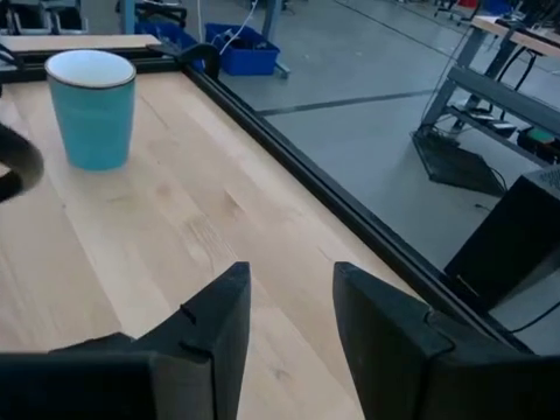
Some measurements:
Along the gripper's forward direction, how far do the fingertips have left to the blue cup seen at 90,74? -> Roughly 33.0 centimeters.
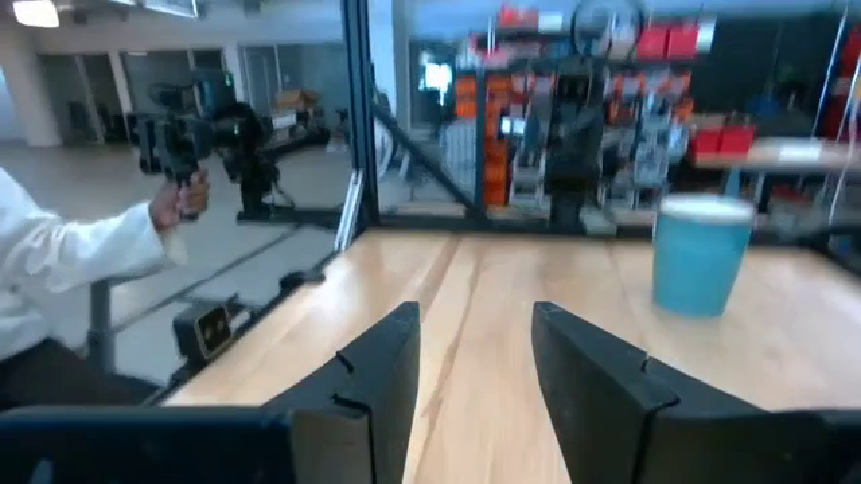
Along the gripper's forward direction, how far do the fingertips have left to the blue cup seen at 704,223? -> Roughly 32.4 centimeters.
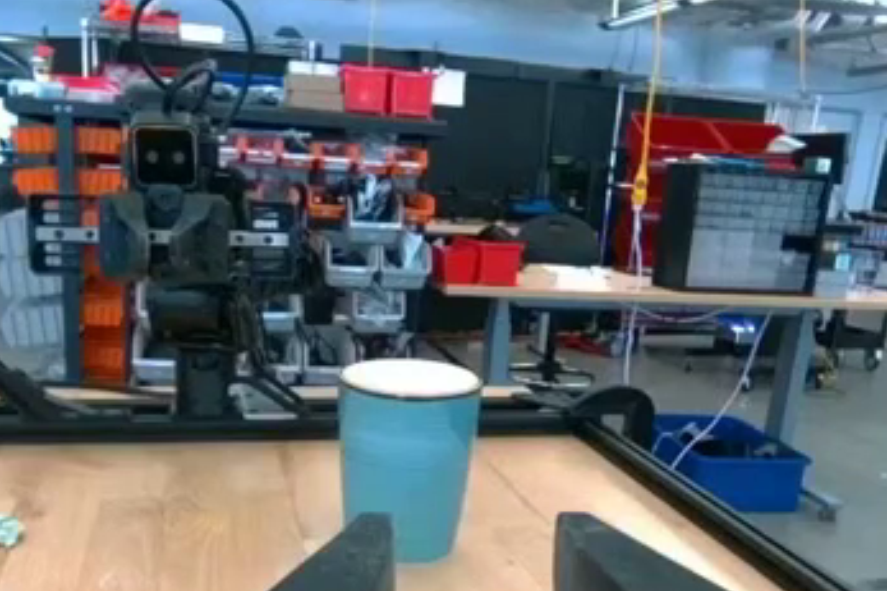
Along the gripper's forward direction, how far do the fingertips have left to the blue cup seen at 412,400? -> Roughly 37.0 centimeters.
